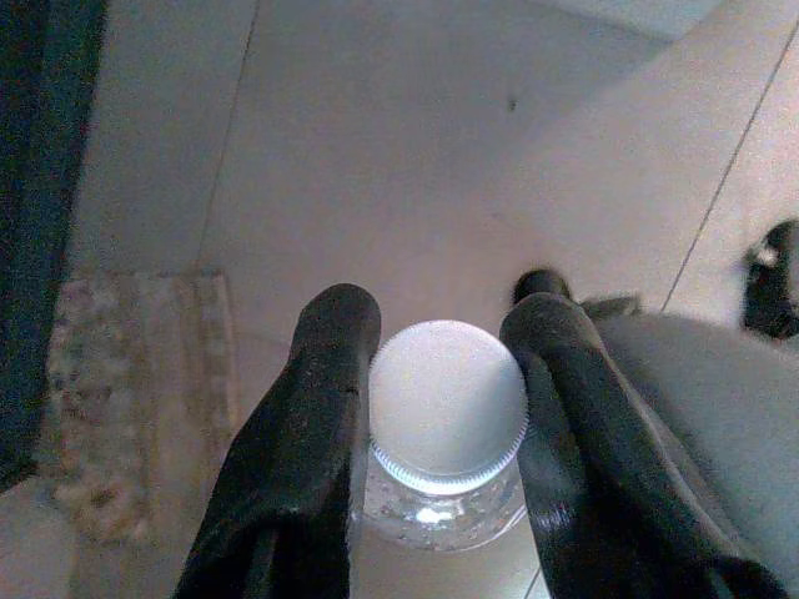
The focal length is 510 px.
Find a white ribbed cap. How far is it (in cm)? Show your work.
Position in the image: (447, 398)
Endpoints: (448, 321), (448, 494)
Size in the image = 494 − 321 = 173 px
Actual size ≈ 2.9 cm
Depth = focal length × actual size ÷ size in the image = 510 × 2.9 ÷ 173 = 8.5 cm
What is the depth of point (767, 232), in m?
0.578
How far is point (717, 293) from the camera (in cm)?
59.4
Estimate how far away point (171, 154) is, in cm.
64.6
